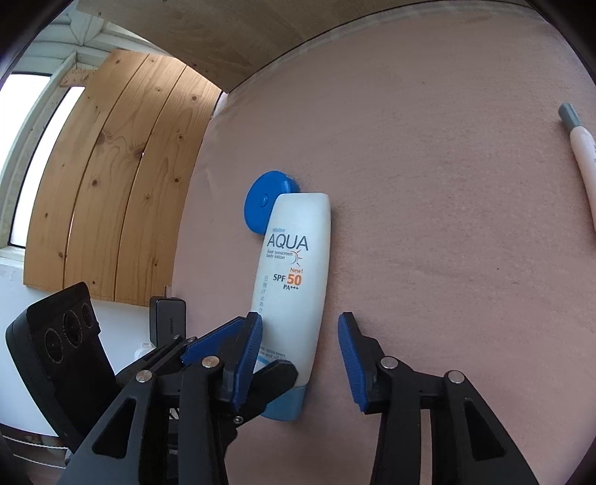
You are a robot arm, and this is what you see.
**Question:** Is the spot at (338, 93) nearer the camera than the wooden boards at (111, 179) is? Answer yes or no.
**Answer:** yes

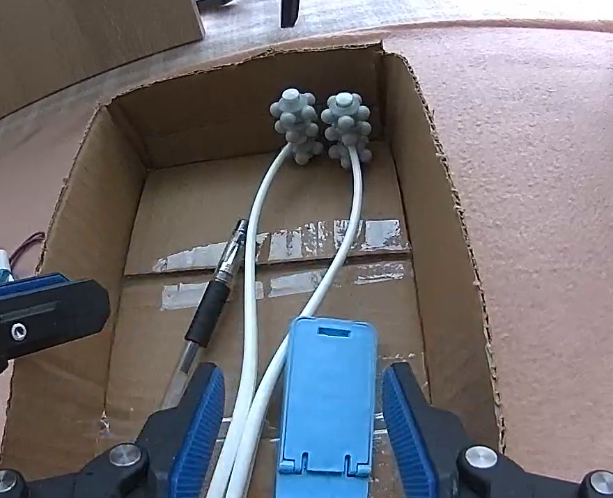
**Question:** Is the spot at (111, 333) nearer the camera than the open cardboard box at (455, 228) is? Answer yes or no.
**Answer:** no

